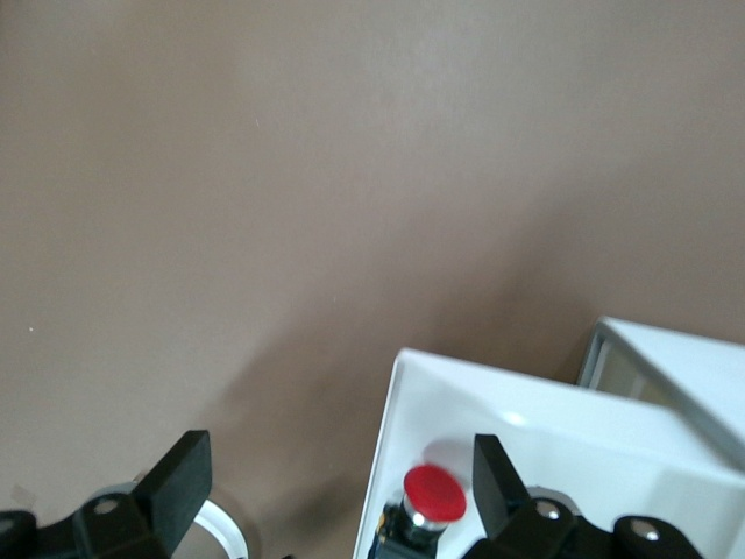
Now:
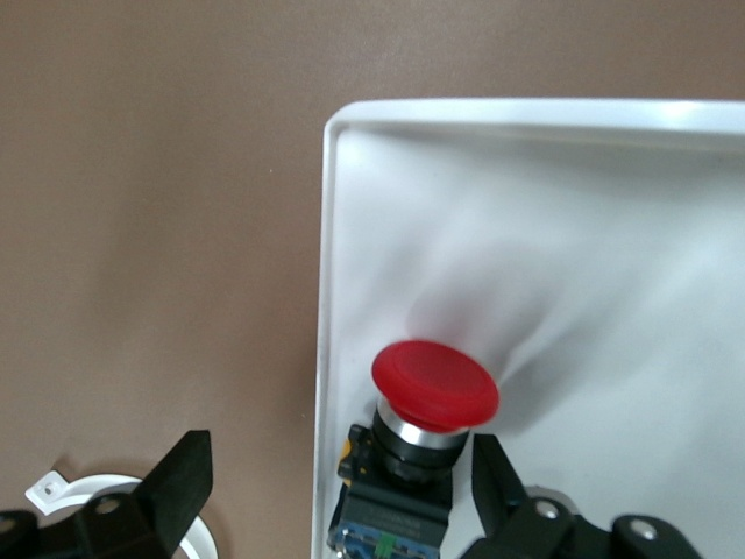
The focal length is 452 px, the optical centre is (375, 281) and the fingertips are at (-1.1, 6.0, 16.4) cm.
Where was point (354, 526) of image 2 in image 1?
out of view
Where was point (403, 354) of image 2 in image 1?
[420, 473]
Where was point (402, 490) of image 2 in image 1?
[411, 547]
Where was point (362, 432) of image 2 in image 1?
[391, 509]
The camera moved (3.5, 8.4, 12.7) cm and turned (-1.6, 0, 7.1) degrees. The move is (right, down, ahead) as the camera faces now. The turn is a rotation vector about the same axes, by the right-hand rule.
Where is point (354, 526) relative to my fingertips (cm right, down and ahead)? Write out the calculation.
Match in image 1: out of view, so can't triangulate
Depth by eye ~ 14.5 cm
Right of the camera = (x - centre x) * depth / focal length = (354 - 375) * 14.5 / 452 = -0.7 cm
Down from the camera = (y - centre y) * depth / focal length = (526 - 281) * 14.5 / 452 = 7.9 cm
Offset = (right, down, depth) - fingertips = (-0.7, 7.9, 14.5) - (-1.1, 6.0, 16.4) = (0.4, 1.9, -1.9) cm
Between the fingers? maybe
